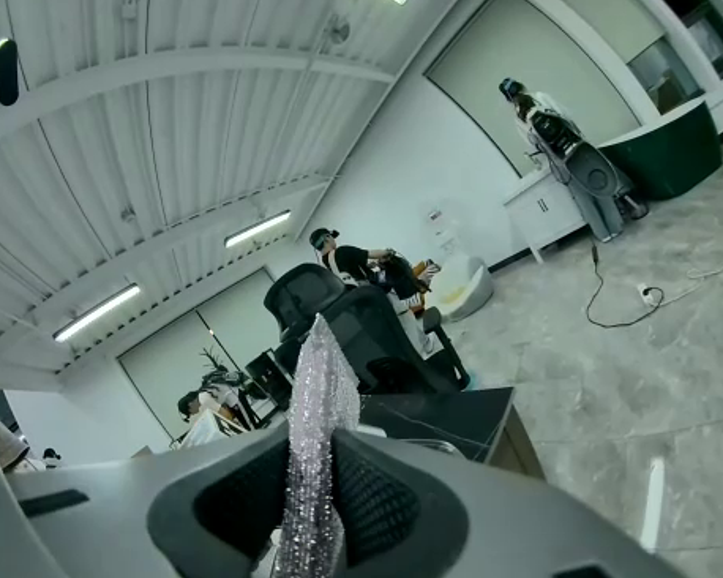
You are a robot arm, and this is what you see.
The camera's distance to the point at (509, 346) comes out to 5 feet.
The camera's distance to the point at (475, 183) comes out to 9 feet.
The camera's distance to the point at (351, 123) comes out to 11 feet.
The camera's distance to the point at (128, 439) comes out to 8 feet.
